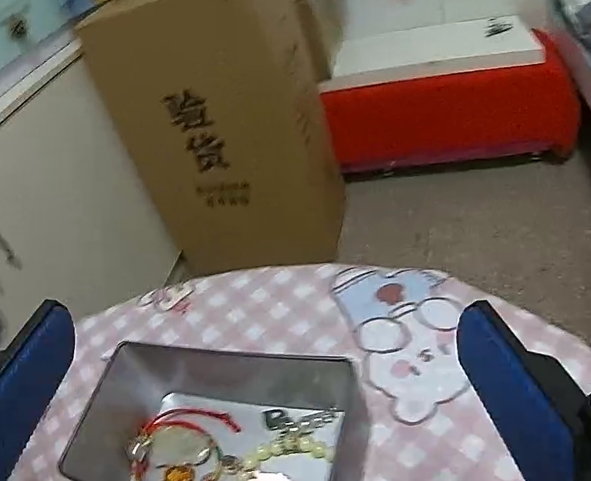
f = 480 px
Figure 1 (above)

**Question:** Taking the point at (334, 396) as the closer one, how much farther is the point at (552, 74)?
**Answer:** 88.1 cm

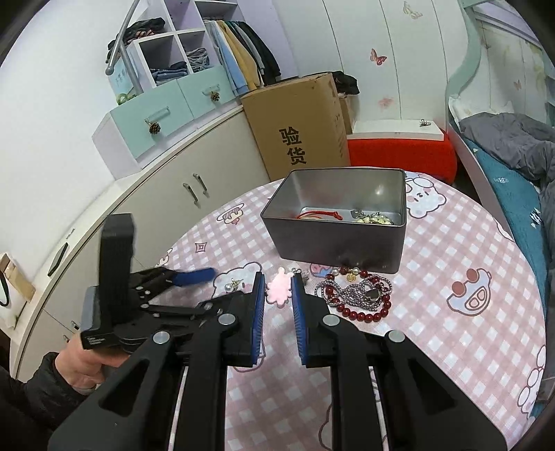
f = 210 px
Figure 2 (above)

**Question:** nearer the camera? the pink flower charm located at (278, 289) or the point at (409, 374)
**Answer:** The point at (409, 374)

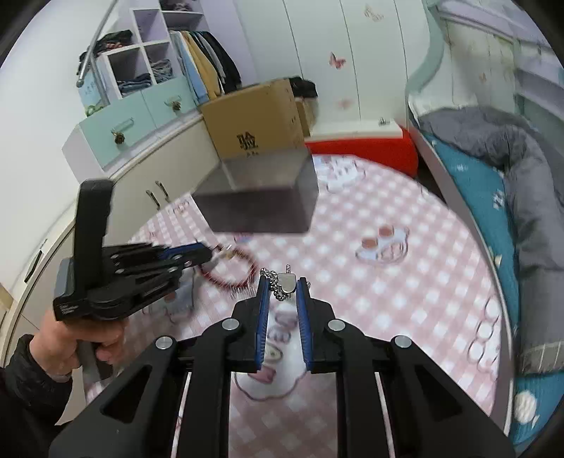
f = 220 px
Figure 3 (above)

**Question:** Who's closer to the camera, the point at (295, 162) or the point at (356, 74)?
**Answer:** The point at (295, 162)

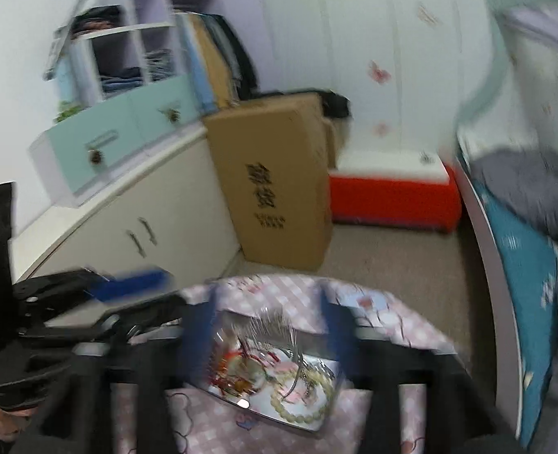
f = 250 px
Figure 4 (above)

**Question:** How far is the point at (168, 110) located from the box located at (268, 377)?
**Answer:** 106.6 cm

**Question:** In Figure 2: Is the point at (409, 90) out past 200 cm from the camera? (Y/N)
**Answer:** N

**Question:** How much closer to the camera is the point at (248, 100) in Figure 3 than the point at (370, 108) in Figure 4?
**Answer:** 42.3 cm

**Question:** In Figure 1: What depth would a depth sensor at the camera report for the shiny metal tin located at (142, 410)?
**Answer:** 28.4 cm

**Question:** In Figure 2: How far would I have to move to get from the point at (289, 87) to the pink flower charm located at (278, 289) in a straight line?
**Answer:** 97.7 cm

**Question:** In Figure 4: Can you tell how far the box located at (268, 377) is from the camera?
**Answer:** 25.3 cm

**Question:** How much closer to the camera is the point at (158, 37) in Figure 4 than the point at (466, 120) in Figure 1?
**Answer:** 43.8 cm

